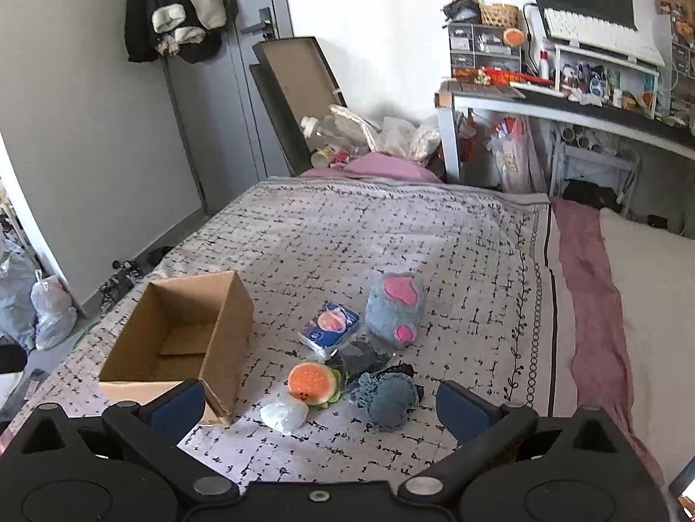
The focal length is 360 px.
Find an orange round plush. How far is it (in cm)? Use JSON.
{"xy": [312, 385], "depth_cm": 39.3}
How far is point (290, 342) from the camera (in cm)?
49.7
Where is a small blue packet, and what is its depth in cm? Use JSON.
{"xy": [334, 322], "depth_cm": 48.0}
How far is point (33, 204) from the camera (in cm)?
108.5
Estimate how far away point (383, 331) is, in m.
0.439
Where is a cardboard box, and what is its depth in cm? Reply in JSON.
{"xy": [189, 326], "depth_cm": 55.6}
